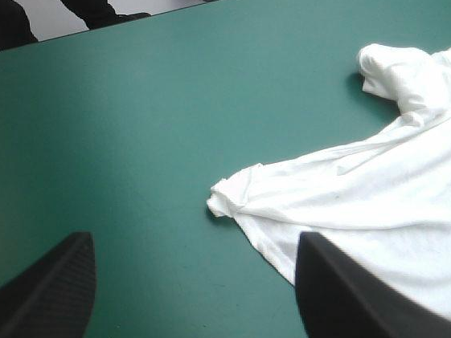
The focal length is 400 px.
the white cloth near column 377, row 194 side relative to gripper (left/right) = right
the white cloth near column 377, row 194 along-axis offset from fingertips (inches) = 12.8
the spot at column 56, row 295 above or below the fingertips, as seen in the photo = below
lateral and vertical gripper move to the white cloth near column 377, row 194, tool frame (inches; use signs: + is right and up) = 8.6, -5.5
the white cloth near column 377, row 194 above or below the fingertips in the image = above
